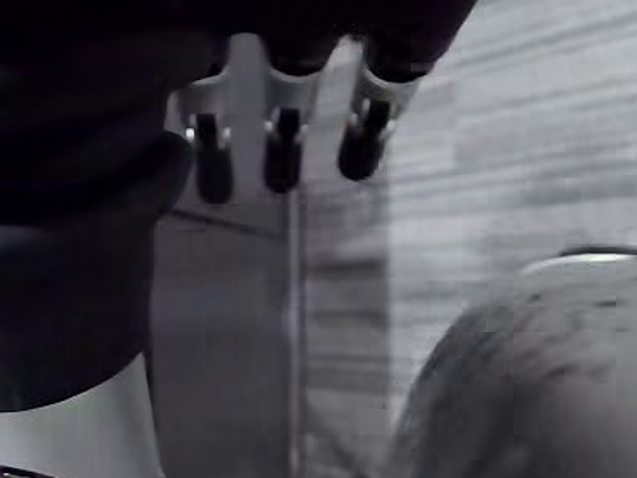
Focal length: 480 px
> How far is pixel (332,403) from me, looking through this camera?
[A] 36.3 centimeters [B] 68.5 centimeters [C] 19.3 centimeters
[B]
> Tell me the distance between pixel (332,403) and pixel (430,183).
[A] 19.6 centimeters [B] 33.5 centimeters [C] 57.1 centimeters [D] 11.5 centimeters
[B]
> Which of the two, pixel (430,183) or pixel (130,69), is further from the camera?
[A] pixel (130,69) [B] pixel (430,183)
[B]
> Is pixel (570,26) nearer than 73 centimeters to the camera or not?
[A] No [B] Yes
[B]
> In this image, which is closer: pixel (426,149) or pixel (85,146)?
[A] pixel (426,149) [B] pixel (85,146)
[B]
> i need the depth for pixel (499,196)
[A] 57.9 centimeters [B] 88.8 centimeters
[A]
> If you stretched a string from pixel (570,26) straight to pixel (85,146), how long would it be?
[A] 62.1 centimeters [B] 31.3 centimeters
[A]
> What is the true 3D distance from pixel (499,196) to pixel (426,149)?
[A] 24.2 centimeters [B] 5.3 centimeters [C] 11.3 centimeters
[C]
